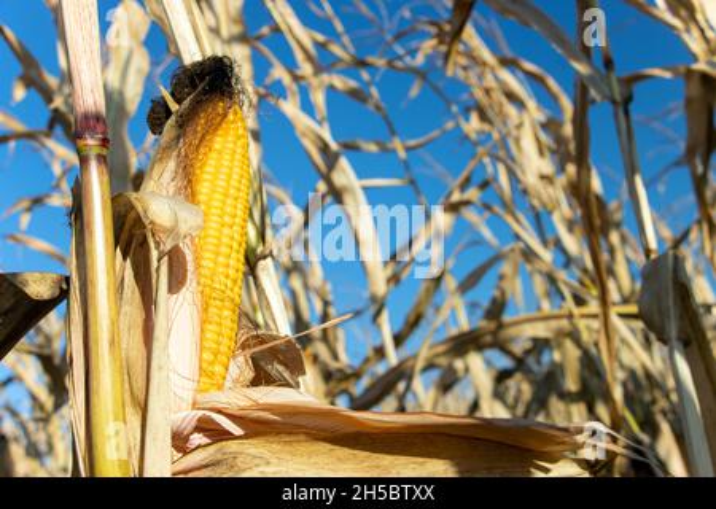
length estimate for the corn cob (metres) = 0.18
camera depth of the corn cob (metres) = 0.77
